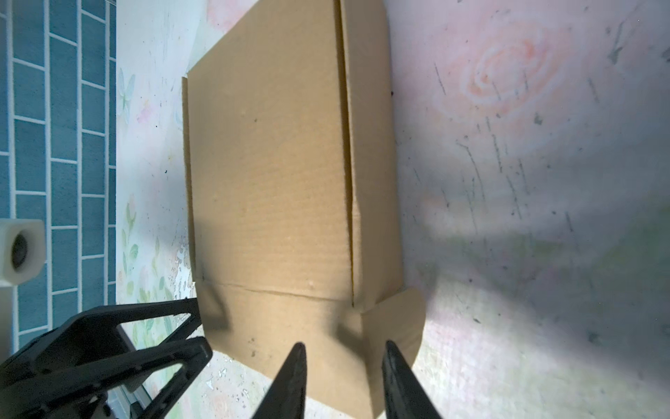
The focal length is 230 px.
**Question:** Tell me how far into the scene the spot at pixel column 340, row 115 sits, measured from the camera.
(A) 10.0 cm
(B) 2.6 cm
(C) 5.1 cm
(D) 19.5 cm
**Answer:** A

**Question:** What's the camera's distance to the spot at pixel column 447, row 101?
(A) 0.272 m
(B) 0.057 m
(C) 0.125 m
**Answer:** C

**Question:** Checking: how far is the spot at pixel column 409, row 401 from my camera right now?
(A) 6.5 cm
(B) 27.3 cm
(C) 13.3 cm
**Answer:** A

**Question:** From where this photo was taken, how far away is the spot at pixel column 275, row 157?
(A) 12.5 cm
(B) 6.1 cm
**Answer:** A

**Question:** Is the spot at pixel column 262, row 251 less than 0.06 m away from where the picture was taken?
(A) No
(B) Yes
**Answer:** A

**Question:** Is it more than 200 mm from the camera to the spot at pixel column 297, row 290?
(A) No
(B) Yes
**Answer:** A

